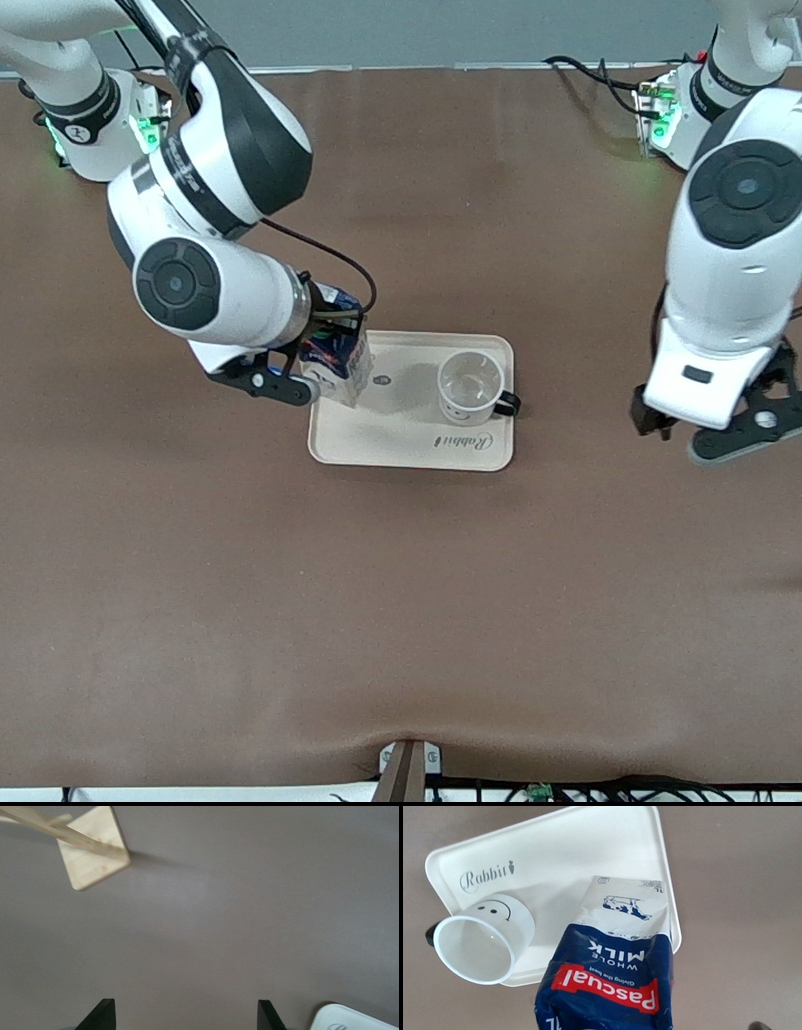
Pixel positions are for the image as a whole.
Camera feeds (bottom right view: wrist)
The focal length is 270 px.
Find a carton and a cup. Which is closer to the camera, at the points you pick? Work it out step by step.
Carton: at (609, 983), depth ≈ 13.0 cm
Cup: at (479, 945), depth ≈ 35.5 cm
Comparison: 13.0 < 35.5
Closer to the camera: carton
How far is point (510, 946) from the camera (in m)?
0.308
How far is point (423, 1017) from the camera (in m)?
0.510
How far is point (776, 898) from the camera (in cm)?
33.7
